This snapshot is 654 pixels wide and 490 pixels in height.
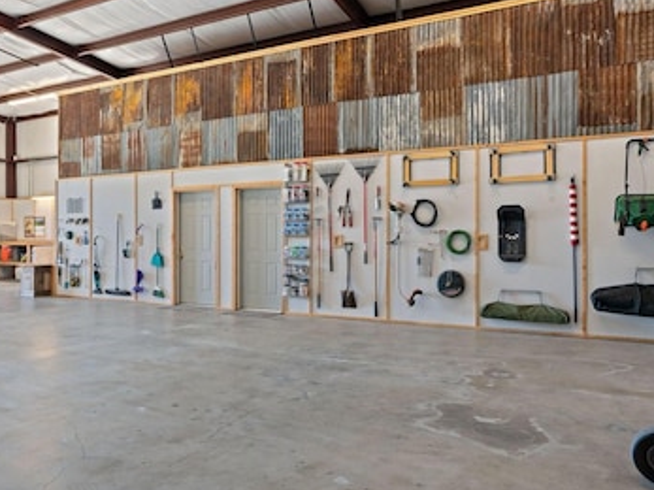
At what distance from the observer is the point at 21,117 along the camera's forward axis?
16.8 meters

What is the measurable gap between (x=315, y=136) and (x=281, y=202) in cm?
121

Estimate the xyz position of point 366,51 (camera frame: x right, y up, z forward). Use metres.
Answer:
(0.56, 2.99, 8.45)

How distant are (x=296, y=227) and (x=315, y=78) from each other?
2457 millimetres

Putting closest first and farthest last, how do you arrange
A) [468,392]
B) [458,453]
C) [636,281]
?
1. [458,453]
2. [468,392]
3. [636,281]

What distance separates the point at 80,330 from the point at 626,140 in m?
7.32

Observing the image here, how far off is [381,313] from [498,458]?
16.8ft

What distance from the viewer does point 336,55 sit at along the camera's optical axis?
8.66m

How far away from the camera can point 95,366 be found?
15.8ft

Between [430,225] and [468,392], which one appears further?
[430,225]

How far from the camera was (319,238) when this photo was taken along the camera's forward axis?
28.4 ft

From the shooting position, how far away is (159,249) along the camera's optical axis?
9.95 meters

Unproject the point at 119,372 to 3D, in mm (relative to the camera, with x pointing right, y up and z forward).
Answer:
(-1886, -1152, 4657)

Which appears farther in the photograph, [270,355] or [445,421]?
[270,355]

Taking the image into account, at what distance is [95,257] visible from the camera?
1057 centimetres

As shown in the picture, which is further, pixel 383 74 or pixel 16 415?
pixel 383 74

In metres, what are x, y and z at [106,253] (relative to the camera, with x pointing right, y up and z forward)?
(-4.55, -0.17, 10.51)

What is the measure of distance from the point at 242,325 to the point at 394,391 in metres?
3.69

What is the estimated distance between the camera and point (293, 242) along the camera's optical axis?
8.80m

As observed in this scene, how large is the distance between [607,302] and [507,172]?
200 centimetres

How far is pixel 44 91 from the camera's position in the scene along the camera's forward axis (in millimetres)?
14195

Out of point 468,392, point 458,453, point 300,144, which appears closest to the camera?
point 458,453

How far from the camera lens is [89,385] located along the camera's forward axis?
13.7 feet
